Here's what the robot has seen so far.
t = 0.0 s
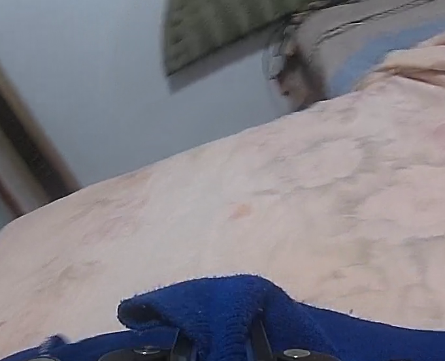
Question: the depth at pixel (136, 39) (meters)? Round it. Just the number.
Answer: 1.5

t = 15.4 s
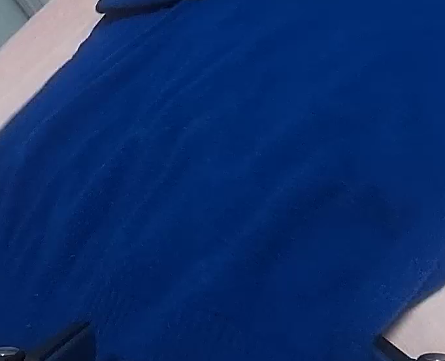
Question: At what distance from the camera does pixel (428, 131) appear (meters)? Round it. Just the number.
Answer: 0.2

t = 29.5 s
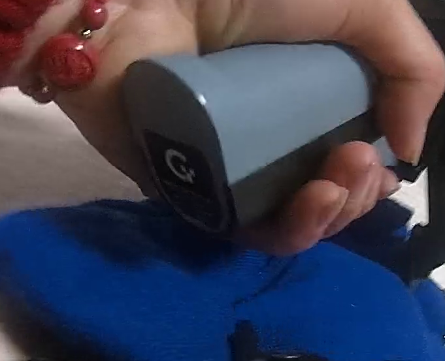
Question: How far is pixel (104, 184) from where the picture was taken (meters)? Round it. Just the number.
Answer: 0.2

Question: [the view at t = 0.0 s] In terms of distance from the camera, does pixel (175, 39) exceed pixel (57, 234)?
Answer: yes

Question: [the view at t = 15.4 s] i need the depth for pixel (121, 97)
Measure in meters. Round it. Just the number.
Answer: 0.3

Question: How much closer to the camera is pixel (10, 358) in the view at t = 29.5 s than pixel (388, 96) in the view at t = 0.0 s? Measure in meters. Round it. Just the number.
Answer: 0.5

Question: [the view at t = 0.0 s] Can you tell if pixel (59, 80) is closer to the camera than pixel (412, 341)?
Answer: no

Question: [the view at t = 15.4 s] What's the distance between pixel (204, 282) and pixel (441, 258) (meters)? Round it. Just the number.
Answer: 0.1

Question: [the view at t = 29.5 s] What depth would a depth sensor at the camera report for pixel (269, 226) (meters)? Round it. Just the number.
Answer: 0.1

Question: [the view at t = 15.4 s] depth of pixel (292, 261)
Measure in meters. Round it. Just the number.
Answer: 0.2

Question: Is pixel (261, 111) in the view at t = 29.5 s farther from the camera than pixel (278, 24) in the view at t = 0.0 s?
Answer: no

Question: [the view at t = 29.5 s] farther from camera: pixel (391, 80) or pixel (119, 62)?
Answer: pixel (391, 80)

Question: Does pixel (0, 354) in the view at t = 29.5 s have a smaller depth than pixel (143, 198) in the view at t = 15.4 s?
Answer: yes

